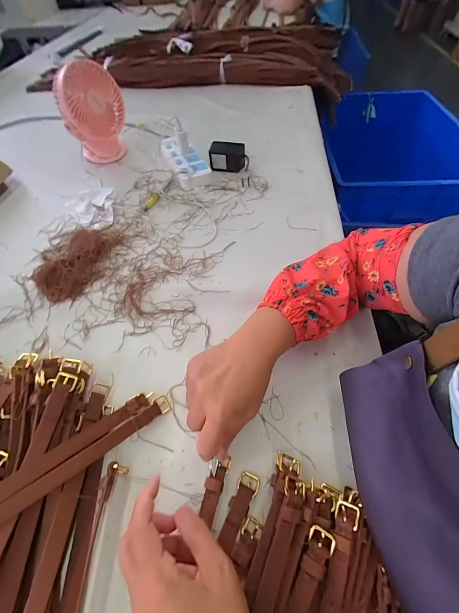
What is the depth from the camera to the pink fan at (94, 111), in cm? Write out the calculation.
Edge pixels: (72, 60), (115, 162)
Real span parallel to the image plane ~ 24.1 cm
Span in pixels = sqrt((115 - 72)**2 + (162 - 60)**2) = 111 px
Focal length ~ 280 px
Distance from the camera = focal length * real span / span in pixels = 280 * 24.1 / 111 = 60.8 cm
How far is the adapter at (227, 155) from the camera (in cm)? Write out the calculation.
Edge pixels: (208, 156), (246, 156)
Real span parallel to the image plane ~ 8.7 cm
Span in pixels = 246 - 208 = 38 px
Distance from the camera = focal length * real span / span in pixels = 280 * 8.7 / 38 = 64.1 cm
